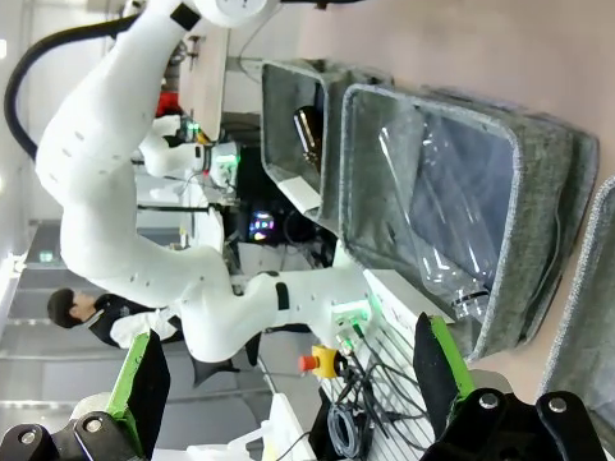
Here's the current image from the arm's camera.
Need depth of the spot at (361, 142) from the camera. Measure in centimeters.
57.5
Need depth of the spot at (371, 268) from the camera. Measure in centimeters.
56.9
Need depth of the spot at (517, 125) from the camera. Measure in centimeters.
32.8
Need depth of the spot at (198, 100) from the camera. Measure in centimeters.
203.6
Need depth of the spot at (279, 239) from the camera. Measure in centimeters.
288.4
